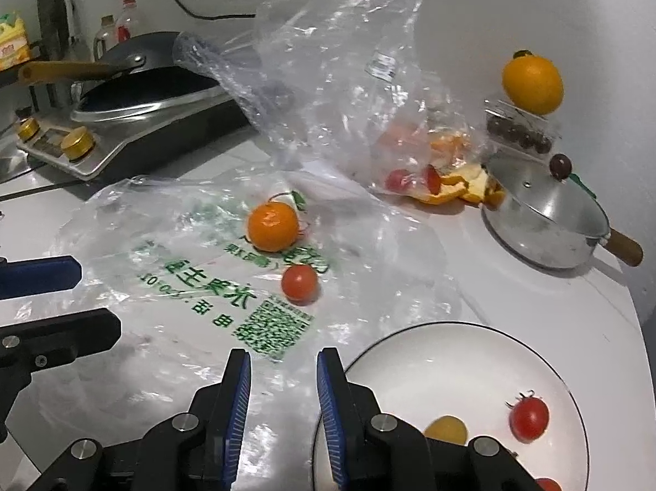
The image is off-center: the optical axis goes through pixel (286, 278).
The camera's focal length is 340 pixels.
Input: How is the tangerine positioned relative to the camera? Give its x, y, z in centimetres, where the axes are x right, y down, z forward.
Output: (-0.8, -3.4, 28.3)
